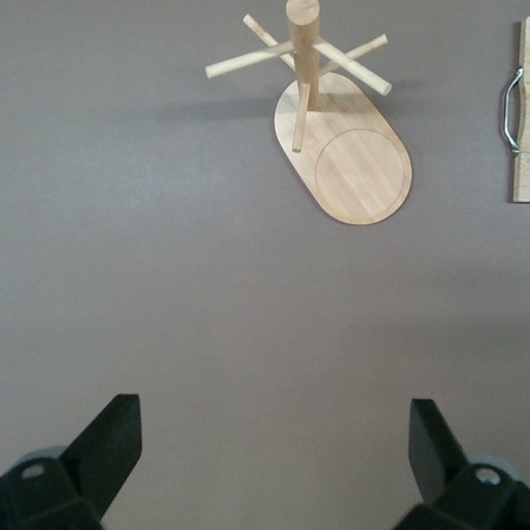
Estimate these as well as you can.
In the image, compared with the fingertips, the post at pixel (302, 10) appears higher.
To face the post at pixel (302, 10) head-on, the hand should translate 0.009m right and 0.222m up.
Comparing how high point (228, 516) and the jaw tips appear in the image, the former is lower.
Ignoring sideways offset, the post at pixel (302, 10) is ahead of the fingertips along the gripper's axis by 0.185m.
